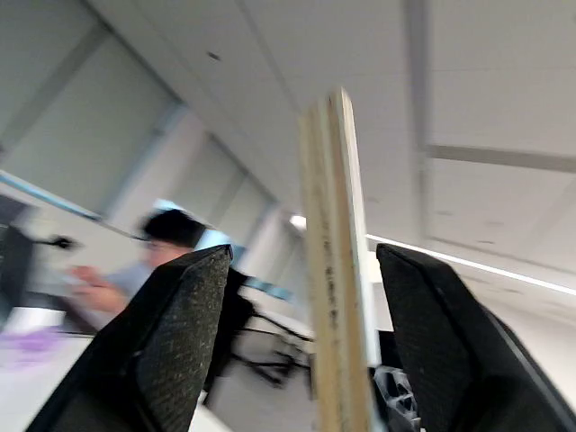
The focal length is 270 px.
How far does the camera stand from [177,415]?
6.3cm

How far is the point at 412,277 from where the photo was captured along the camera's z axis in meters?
0.073

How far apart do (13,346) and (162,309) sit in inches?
28.55

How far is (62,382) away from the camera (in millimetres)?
47

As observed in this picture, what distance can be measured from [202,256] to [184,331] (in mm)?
24

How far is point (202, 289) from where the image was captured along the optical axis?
0.252 feet

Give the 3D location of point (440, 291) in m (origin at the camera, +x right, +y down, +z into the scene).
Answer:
(0.033, 0.013, 0.062)

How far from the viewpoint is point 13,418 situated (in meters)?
0.412

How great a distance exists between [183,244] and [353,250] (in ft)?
3.502

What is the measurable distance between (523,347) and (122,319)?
0.263ft

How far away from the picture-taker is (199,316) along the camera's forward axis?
76mm

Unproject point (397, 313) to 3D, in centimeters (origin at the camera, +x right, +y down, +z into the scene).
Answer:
(3.1, 2.5, 8.5)

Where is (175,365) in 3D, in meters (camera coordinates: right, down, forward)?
(-0.028, 0.030, 0.062)

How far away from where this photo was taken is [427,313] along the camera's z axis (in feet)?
0.212

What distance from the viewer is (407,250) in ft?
0.287

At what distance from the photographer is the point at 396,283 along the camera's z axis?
84 millimetres
